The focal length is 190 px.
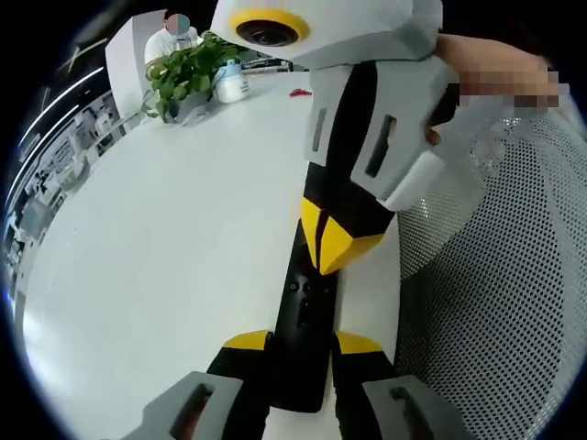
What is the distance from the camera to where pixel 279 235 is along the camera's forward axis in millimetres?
191

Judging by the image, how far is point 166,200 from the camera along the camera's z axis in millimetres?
226

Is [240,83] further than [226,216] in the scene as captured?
Yes

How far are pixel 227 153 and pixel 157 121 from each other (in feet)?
2.026

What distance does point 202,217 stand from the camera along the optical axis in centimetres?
20.6

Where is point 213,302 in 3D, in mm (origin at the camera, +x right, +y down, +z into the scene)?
(-79, 62, 151)

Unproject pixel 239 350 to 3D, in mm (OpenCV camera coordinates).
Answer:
(-31, 59, 79)

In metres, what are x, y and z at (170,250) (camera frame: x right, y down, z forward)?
(-0.149, 0.021, 0.180)

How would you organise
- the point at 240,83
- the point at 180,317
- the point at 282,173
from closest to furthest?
1. the point at 180,317
2. the point at 282,173
3. the point at 240,83

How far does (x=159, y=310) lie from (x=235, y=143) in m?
0.290

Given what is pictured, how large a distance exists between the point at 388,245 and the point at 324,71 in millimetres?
161

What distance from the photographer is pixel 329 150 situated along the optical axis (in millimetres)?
104

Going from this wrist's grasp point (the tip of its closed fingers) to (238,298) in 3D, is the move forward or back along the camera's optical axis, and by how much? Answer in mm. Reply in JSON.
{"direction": "forward", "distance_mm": 30}

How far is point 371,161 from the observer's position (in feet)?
0.258

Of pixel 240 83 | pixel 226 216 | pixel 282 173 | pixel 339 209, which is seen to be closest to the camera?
pixel 339 209

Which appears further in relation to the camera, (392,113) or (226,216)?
(226,216)

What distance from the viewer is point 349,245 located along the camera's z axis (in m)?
0.101

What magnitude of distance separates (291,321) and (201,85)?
25.67 inches

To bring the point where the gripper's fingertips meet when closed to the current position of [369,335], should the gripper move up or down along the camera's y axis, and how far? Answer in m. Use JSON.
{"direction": "down", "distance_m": 0.032}

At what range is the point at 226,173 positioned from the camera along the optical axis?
0.826ft

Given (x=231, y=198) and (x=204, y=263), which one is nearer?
(x=204, y=263)

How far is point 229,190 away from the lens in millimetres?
231

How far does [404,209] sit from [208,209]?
0.686ft

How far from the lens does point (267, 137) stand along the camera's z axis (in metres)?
0.314

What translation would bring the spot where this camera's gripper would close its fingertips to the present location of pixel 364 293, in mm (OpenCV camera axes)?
(55, 2, 29)

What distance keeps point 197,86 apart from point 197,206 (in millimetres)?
487

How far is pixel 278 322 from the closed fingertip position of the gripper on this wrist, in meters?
0.023
